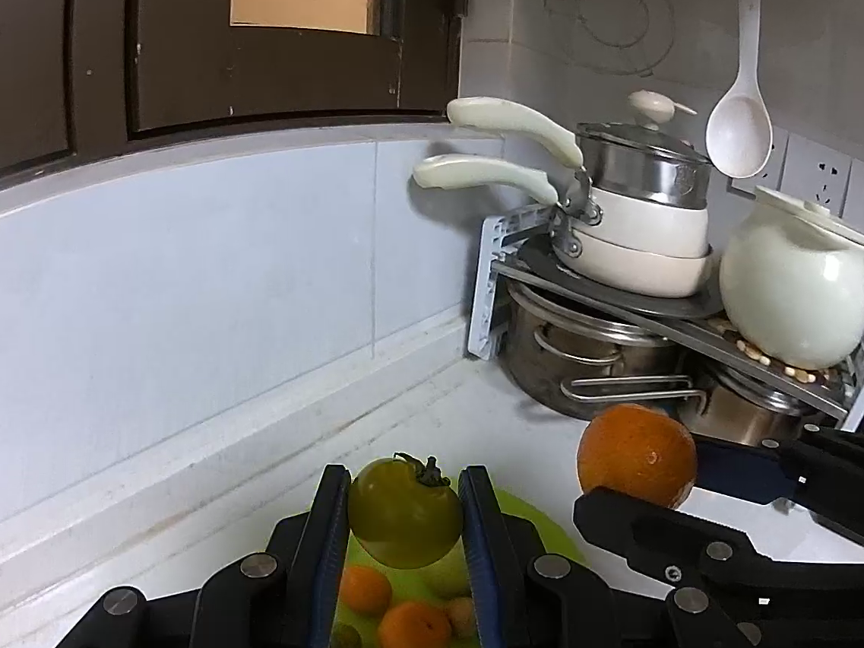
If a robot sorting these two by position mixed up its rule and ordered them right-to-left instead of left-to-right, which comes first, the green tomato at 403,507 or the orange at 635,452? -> the orange
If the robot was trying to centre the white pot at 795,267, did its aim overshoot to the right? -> no
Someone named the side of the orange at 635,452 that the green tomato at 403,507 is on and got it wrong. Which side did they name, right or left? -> right
